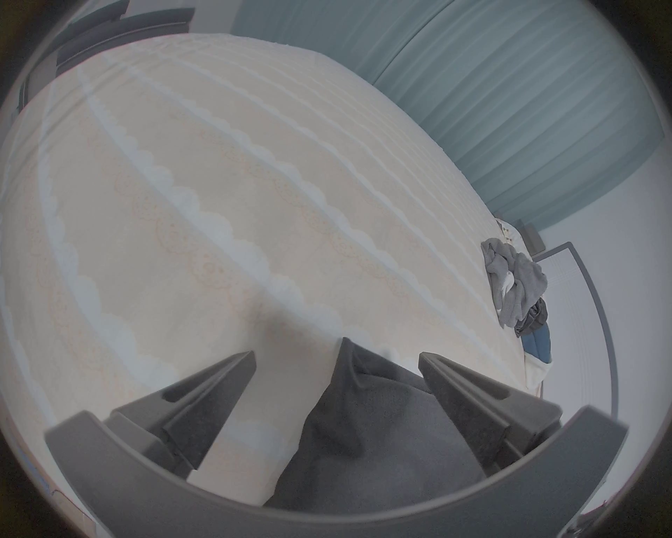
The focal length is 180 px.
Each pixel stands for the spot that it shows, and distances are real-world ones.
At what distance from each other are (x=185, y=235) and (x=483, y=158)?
61.24 inches

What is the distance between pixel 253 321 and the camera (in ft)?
0.287

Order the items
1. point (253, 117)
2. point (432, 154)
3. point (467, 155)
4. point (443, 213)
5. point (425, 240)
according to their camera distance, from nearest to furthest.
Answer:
point (253, 117) < point (425, 240) < point (443, 213) < point (432, 154) < point (467, 155)

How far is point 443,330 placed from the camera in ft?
0.550

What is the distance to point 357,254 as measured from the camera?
5.58 inches

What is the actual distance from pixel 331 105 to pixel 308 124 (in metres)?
0.131

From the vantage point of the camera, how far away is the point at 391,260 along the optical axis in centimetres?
16.1

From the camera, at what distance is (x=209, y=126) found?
0.368ft

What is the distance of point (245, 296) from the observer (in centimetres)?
9.0

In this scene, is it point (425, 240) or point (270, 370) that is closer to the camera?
point (270, 370)

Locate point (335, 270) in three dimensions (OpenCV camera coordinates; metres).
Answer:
(0.000, 0.001, 0.125)

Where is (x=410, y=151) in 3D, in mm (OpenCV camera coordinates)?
(172, -272, 356)

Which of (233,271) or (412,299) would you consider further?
(412,299)

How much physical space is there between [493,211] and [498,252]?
125.2 centimetres

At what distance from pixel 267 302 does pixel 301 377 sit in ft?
0.147

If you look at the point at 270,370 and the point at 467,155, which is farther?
the point at 467,155

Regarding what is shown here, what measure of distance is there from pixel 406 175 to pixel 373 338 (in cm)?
27.0

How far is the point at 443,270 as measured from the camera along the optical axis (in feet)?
0.691

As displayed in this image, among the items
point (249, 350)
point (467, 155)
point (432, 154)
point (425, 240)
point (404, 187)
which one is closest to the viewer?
point (249, 350)

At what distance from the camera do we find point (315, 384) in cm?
9.1

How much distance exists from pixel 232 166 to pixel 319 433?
17.8 centimetres

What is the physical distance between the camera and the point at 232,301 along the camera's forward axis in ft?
0.280

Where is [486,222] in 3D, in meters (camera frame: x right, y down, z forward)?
(0.630, -0.197, 0.607)
